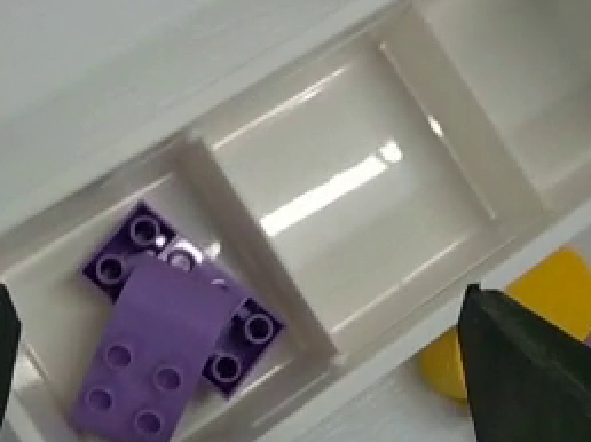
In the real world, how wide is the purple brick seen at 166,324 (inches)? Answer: About 1.2 inches
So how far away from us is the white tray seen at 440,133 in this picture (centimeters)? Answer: About 33.4 centimeters
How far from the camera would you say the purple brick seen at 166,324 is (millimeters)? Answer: About 262 millimeters
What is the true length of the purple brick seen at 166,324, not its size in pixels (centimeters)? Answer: About 5.5 centimeters
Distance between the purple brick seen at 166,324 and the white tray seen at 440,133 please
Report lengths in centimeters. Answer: About 13.2 centimeters
